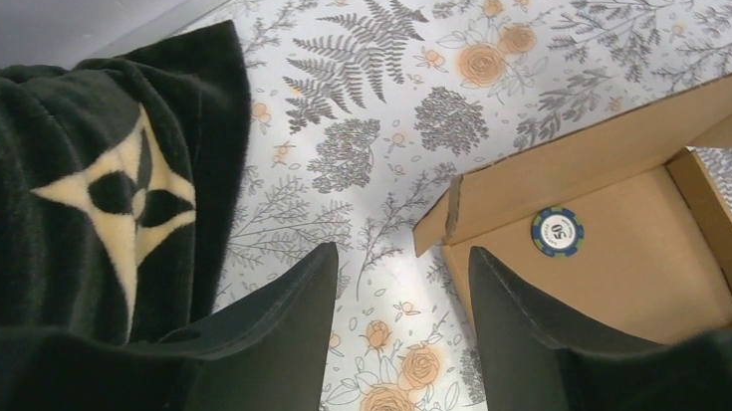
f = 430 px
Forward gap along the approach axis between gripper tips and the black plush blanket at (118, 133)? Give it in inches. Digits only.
5.5
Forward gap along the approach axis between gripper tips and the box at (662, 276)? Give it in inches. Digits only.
3.2
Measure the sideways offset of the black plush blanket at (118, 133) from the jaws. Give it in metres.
0.199 to the left
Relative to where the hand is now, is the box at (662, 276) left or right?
right
